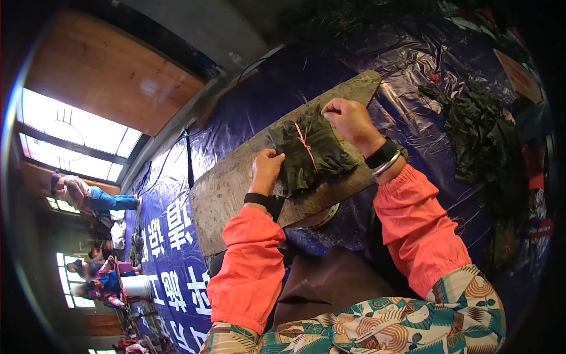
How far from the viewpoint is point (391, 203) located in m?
0.26

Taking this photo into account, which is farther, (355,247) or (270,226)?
(355,247)

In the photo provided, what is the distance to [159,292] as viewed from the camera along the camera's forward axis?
1.36 meters

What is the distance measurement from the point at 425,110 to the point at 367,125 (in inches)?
28.91

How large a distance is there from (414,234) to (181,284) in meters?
1.70

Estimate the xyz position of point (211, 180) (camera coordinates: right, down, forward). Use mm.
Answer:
(-258, 13, 611)

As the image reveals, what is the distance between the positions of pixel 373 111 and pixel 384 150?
0.65m

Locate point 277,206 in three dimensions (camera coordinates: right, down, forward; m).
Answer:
(-0.016, 0.069, 0.421)

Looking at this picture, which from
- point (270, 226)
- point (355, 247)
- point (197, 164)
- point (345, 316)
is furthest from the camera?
point (197, 164)

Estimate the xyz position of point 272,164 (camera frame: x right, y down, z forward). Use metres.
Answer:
(-0.027, -0.030, 0.416)

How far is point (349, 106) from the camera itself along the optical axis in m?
0.29

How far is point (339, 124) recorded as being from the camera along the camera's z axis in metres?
0.30

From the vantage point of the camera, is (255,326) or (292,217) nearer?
(255,326)

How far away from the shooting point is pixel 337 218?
0.77 metres

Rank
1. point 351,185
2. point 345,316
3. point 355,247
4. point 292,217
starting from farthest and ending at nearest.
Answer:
point 355,247, point 292,217, point 351,185, point 345,316

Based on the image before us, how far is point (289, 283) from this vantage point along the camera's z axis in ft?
1.34

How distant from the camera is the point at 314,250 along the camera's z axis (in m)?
0.77

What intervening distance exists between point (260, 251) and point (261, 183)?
14.1cm

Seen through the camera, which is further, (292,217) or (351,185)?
(292,217)

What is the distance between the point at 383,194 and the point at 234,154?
47.3 centimetres

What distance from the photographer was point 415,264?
0.20m

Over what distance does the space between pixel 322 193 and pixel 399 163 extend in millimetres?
208

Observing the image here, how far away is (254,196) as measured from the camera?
14.79 inches
